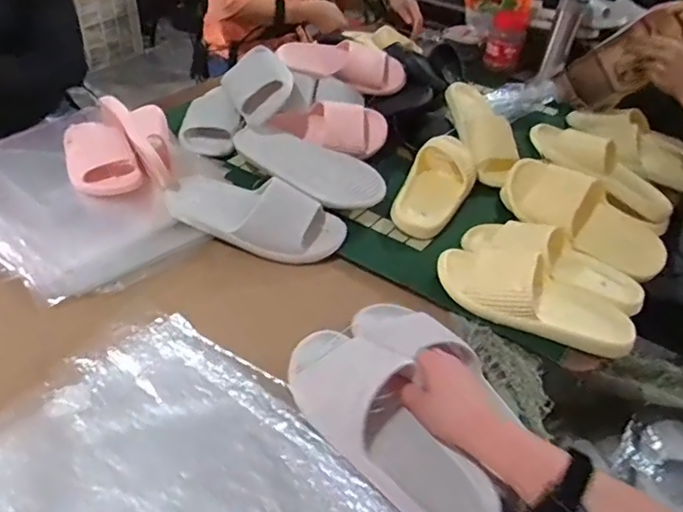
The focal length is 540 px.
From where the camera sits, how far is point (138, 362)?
0.62m

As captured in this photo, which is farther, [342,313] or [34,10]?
[34,10]

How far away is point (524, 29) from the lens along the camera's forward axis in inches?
62.71

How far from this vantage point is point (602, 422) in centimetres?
87.3

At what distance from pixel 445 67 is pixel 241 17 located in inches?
23.61

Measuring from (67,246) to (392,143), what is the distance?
628 millimetres

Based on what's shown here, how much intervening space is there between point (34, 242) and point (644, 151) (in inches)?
48.06

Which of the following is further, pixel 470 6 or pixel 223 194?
pixel 470 6

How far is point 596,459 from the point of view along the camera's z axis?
2.682ft

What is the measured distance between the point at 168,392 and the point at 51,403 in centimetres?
12.0

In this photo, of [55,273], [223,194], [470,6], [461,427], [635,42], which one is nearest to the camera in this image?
[461,427]

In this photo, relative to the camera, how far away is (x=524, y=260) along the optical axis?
29.76 inches

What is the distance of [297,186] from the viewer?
0.88 meters

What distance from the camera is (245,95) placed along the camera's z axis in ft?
3.25

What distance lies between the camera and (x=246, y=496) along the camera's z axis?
0.53 metres

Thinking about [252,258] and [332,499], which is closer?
[332,499]

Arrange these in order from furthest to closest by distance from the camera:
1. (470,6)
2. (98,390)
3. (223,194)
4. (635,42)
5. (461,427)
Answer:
(470,6), (635,42), (223,194), (98,390), (461,427)

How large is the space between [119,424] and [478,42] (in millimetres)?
1447

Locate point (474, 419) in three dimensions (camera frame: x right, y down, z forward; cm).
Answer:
(12.8, 15.7, 52.8)

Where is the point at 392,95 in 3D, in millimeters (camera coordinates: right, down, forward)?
(106, -335, 1112)

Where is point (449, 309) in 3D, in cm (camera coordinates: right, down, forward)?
(14.7, 7.3, 74.4)

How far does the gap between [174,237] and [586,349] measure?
598 mm

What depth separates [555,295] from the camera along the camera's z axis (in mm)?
743
